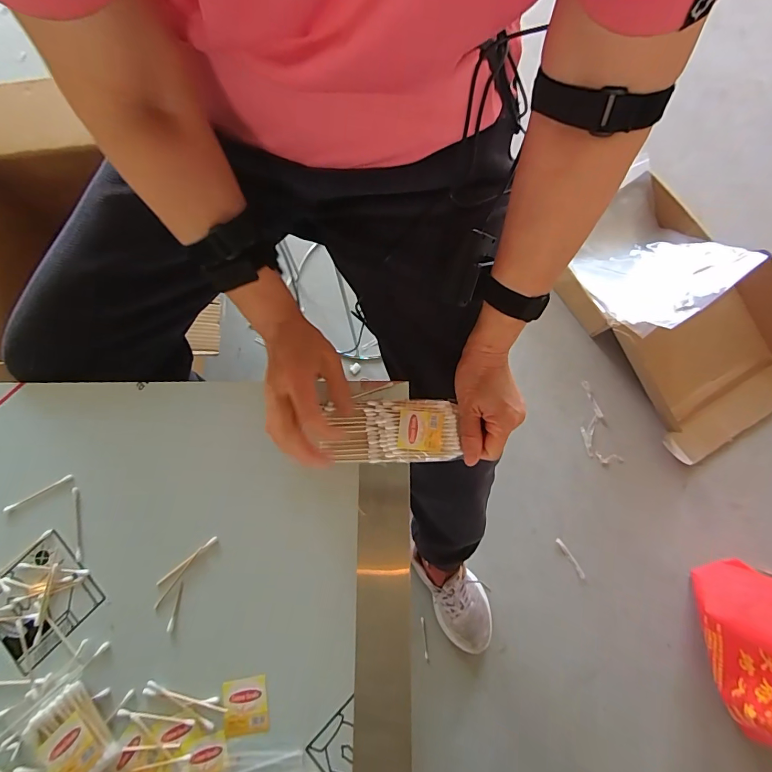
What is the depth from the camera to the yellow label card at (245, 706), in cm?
37.2
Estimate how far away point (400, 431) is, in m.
0.409
